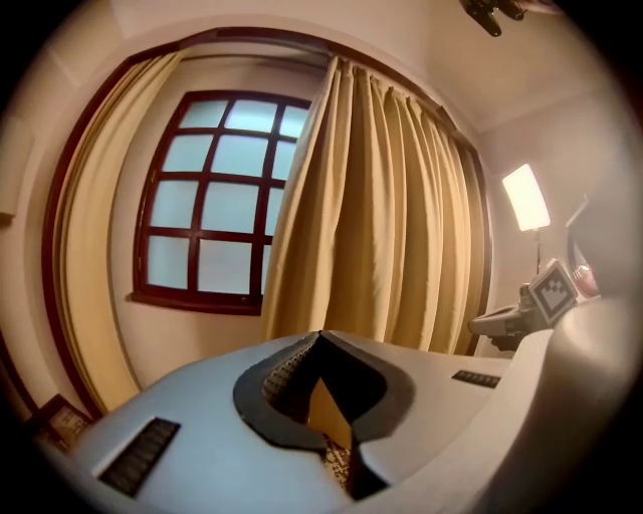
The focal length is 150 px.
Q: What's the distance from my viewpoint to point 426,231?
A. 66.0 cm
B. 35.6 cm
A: A.
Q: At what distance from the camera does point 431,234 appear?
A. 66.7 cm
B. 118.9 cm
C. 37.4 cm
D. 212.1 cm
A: A.
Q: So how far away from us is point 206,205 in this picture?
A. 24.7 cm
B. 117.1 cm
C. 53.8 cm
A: C.
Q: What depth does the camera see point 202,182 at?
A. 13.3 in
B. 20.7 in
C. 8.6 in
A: B.
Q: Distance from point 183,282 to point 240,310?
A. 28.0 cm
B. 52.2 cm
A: A.
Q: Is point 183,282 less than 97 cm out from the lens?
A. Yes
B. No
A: A.
